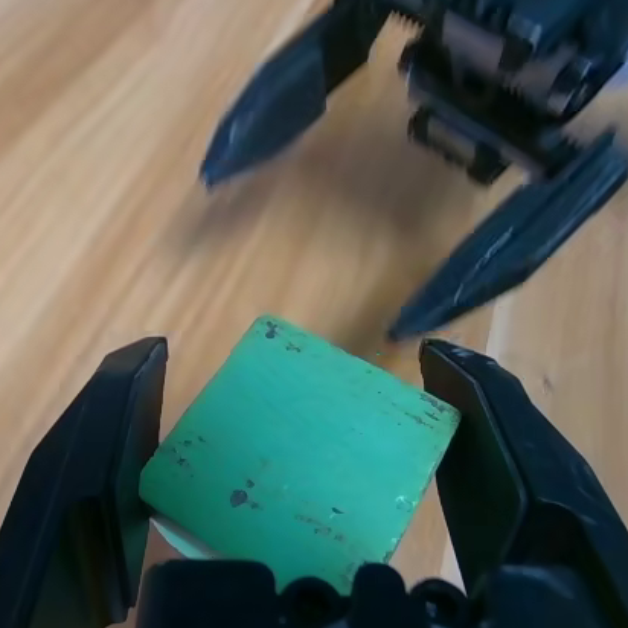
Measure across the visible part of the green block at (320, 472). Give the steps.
Real size ~ 3.7 cm
Endpoints: (194, 401), (408, 522)
Size in pixels = sqrt((408 - 194)**2 + (522 - 401)**2) = 246 px
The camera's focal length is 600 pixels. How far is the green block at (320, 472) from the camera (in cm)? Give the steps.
Depth = focal length * real size / size in pixels = 600 * 3.7 / 246 = 9.0 cm
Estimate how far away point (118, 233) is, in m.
0.246
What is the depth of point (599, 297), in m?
0.252
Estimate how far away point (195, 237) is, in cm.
25.0
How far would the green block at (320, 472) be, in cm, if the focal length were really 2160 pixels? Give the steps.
Depth = focal length * real size / size in pixels = 2160 * 3.7 / 246 = 32.5 cm
